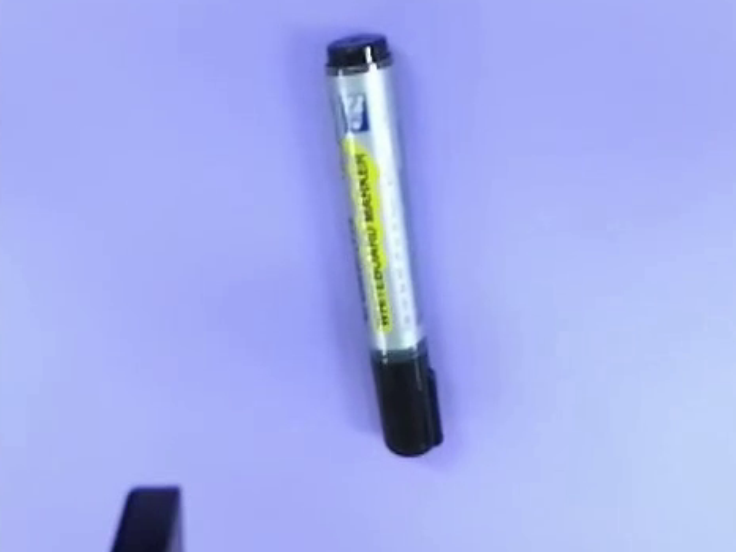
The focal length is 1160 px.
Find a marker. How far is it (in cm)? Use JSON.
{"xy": [383, 242], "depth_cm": 33.2}
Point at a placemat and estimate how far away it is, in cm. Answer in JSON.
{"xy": [689, 221], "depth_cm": 33.4}
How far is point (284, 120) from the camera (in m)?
0.336
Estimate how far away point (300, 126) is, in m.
0.336
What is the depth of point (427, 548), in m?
0.400
